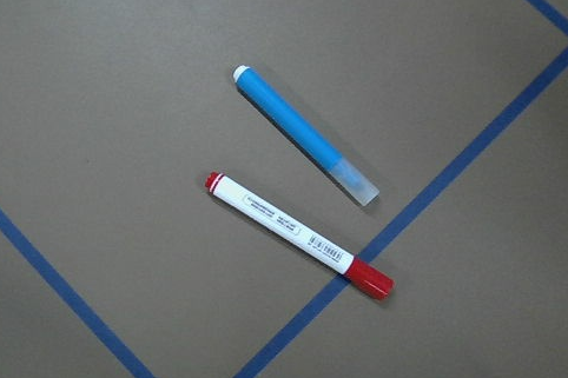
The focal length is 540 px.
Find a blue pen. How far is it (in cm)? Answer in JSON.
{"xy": [253, 86], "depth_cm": 38.6}
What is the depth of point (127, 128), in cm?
39.6
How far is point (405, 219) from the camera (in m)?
0.378
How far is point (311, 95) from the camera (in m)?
0.395
